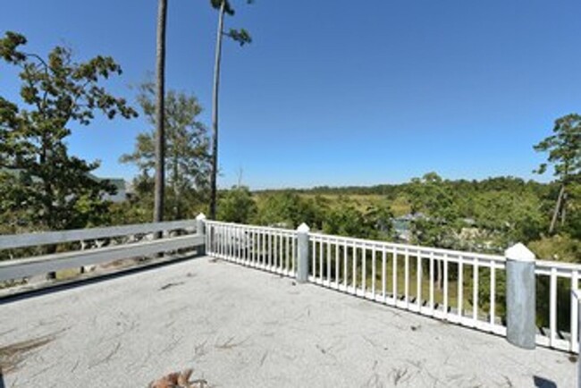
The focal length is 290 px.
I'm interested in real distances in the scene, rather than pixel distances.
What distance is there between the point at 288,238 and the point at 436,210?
9162 mm

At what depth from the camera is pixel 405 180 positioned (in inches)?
514

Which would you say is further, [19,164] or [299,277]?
[19,164]

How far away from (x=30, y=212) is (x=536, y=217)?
2028 centimetres

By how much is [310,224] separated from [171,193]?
8.40 meters

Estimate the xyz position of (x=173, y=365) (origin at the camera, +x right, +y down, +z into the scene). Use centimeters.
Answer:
(-98, 144, 245)

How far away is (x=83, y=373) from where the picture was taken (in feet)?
7.65

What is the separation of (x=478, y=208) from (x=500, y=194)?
2801mm

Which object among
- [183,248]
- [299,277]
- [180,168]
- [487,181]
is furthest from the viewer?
[487,181]

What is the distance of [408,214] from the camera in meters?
12.9

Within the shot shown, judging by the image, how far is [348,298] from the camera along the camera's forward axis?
4.06 meters

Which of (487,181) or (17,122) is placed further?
(487,181)

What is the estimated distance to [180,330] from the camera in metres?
3.11

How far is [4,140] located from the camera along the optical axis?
733cm

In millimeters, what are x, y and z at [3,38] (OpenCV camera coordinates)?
(-7110, -3837, 7188)

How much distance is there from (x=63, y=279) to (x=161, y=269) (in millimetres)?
1494

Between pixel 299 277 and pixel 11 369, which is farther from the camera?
pixel 299 277

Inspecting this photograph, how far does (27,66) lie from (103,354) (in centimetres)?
867

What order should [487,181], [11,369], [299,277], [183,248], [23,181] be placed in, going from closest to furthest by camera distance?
[11,369]
[299,277]
[183,248]
[23,181]
[487,181]

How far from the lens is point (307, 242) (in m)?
4.69

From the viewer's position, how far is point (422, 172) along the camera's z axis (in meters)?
12.4

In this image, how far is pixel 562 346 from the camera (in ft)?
8.64

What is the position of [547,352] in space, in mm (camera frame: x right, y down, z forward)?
(2312, 1427, 2613)
